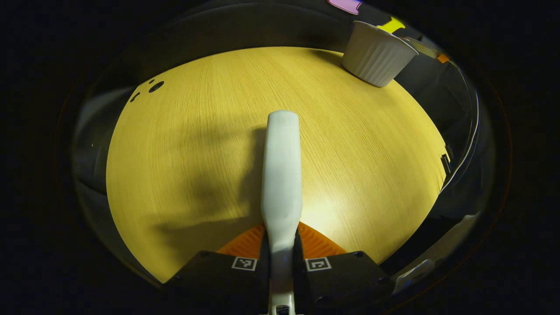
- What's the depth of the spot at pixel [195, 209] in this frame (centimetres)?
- 14.3 cm
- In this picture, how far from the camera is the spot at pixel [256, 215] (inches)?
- 6.0 in
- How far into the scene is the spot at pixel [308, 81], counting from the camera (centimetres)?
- 24.2 cm
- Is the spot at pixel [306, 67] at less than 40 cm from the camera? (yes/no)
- yes
